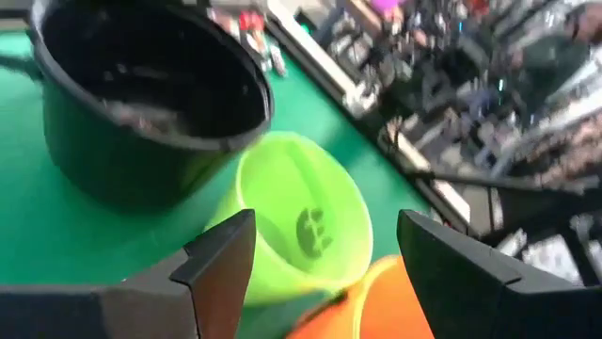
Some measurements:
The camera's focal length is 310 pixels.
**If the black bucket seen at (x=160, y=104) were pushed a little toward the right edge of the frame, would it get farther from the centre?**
No.

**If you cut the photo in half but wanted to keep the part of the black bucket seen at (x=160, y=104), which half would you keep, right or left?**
Left.

